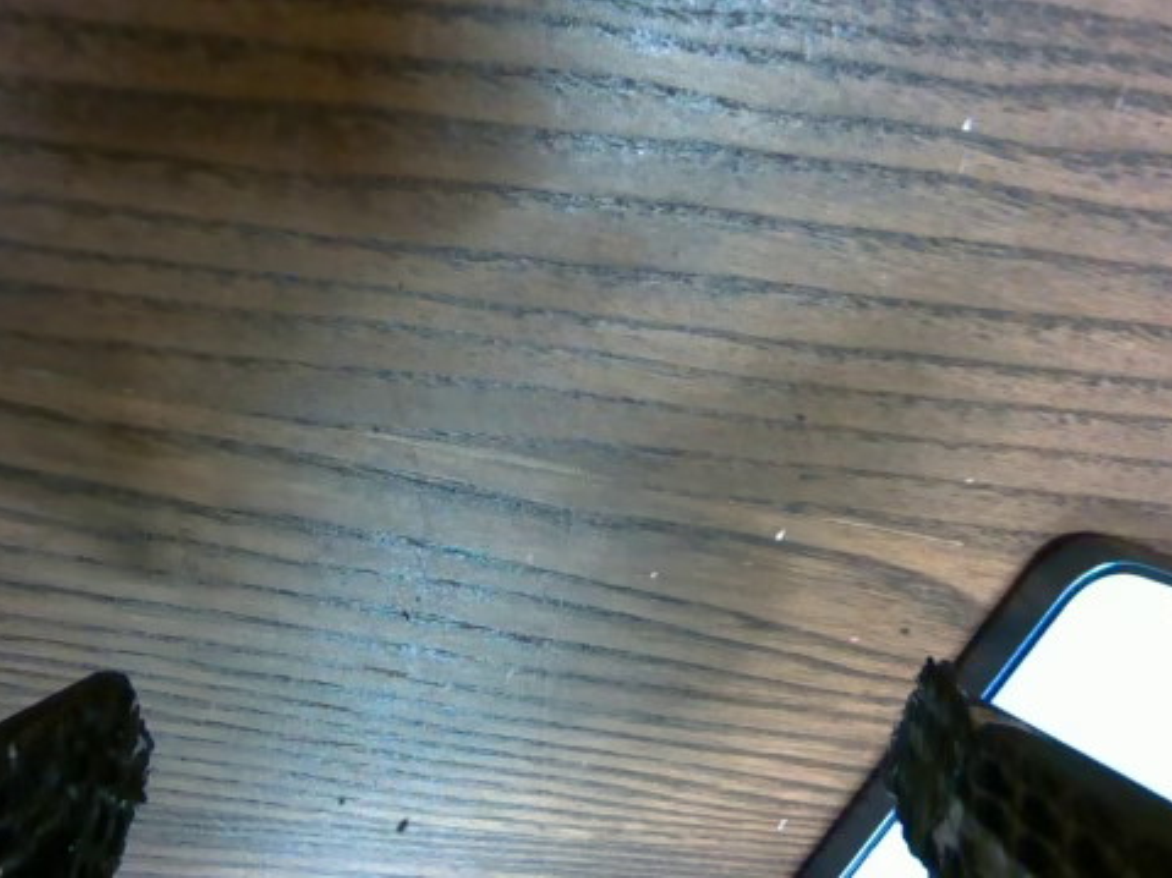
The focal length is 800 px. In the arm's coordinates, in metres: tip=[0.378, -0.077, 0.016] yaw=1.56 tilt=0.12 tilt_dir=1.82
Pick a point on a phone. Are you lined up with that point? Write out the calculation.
Phone: at (1134, 654)
Spot straight below the gripper: (510, 604)
Error right in the picture: about 0.098 m
Error up in the picture: about -0.011 m
Picture right, in the arm's axes = (cos(yaw), sin(yaw)) = (cos(1.56), sin(1.56)) = (0.011, 1.000)
Picture up, in the arm's axes = (-sin(yaw), cos(yaw)) = (-1.000, 0.011)
Move = error right * picture right + error up * picture up = 0.098 * (0.011, 1.000) + (-0.011) * (-1.000, 0.011) = (0.012, 0.098) m
Goal = tip + move = (0.378, -0.077) + (0.012, 0.098) = (0.390, 0.021) m
Length of the move = sqrt(0.012^2 + 0.098^2) = 0.099 m
Lined up (within 0.02 m)? 0.099 >= 0.02, so no
